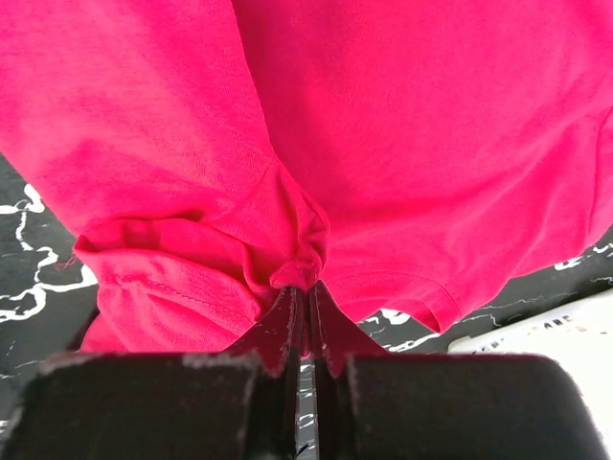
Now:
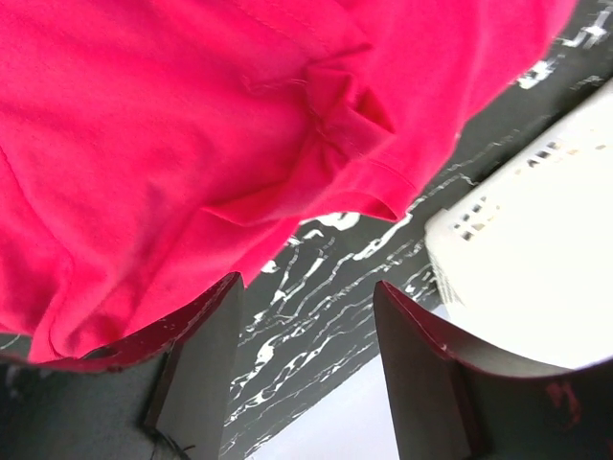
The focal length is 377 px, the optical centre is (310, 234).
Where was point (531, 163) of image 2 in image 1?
[546, 325]
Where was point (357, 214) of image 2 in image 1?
[408, 316]
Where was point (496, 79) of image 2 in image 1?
[541, 259]
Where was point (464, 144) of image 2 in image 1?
[502, 294]
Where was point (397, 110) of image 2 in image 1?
[469, 258]
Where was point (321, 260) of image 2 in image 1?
hidden
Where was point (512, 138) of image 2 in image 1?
[536, 301]
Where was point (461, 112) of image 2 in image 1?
[510, 273]
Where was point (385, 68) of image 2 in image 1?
[472, 231]
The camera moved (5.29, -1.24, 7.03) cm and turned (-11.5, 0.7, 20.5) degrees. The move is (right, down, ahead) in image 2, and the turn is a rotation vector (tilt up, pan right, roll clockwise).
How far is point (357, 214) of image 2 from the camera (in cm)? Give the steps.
Match in image 1: (408, 316)
Lens distortion: small
Corrected for the turn = (408, 316) rotated by (11.5, -0.7, -20.5) degrees = (411, 203)
Disparity in x = 411 − 357 = 54 px
Pixels from centre = 411 − 310 = 101 px
Depth = (focal length × move right − pixels from centre × move ahead) ÷ disparity = (377 × 5.29 − 101 × 7.03) ÷ 54 = (1994.33 − 710.03) ÷ 54 = 1284.3 ÷ 54 = 23.8 cm
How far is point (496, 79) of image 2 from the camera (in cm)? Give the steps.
Match in image 1: (541, 259)
Lens distortion: small
Corrected for the turn = (541, 259) rotated by (11.5, -0.7, -20.5) degrees = (522, 101)
Disparity in x = 522 − 496 = 26 px
Pixels from centre = 522 − 310 = 212 px
Depth = (focal length × move right − pixels from centre × move ahead) ÷ disparity = (377 × 5.29 − 212 × 7.03) ÷ 26 = (1994.33 − 1490.36) ÷ 26 = 503.97 ÷ 26 = 19.4 cm
